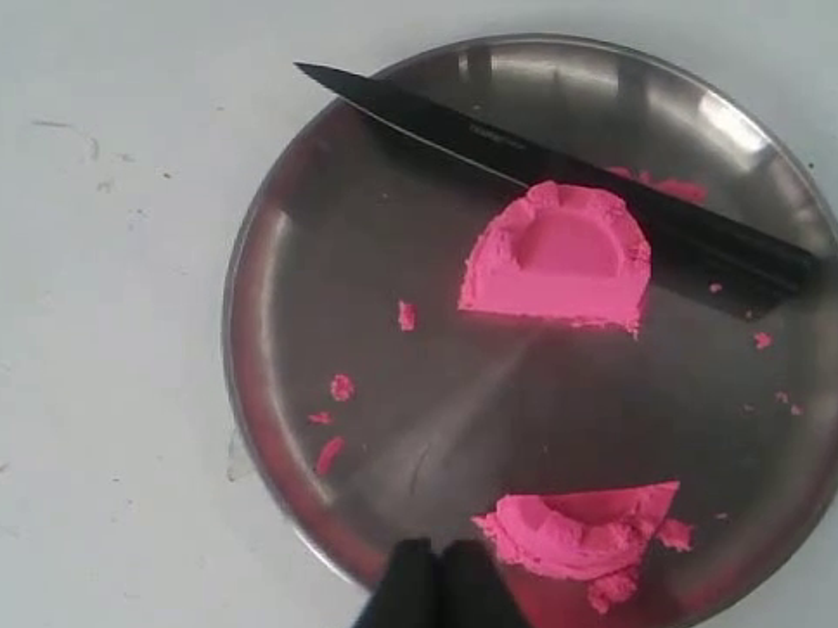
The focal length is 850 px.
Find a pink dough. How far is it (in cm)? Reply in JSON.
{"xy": [563, 255], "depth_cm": 33.9}
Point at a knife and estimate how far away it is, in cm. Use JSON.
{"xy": [726, 243], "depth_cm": 36.2}
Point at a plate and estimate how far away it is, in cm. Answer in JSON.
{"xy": [471, 410], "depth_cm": 34.7}
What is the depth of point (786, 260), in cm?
35.9
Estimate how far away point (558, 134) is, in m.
0.382
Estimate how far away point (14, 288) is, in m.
0.359
